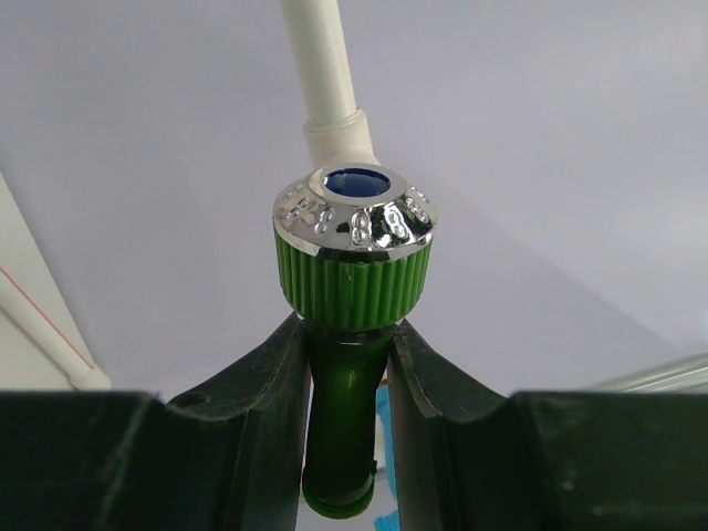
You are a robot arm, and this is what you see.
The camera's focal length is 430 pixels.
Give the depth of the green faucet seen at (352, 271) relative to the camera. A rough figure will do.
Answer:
I'd say 9 cm.
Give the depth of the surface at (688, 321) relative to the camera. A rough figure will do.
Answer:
I'd say 71 cm.
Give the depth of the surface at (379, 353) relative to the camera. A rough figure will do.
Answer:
I'd say 11 cm.
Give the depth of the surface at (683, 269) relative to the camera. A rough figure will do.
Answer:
I'd say 68 cm.
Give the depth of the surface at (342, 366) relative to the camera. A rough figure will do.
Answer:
I'd say 11 cm.
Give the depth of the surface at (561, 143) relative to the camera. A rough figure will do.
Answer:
I'd say 60 cm.
